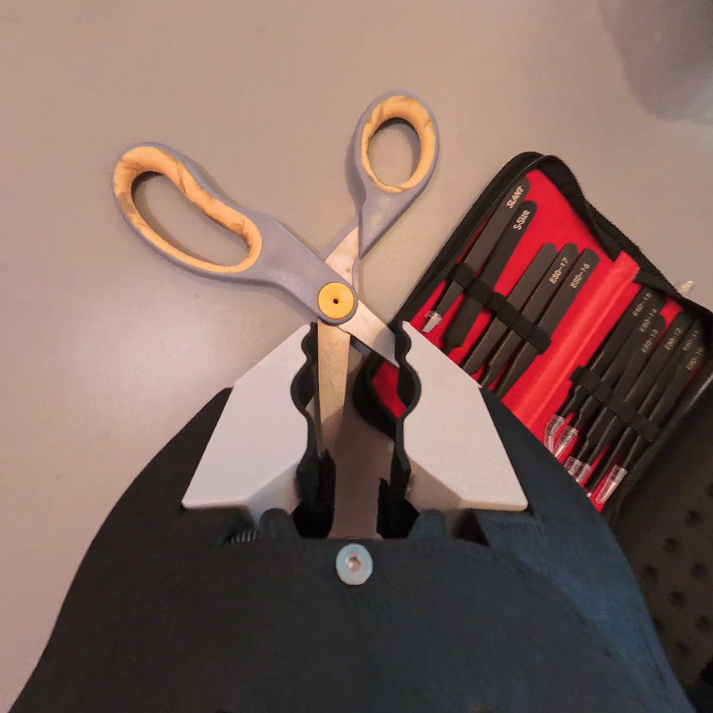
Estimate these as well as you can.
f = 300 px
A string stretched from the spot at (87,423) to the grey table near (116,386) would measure 2.2 cm.
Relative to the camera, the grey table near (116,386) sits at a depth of 14.1 cm.
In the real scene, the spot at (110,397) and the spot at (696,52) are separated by 37.1 cm, point to point.
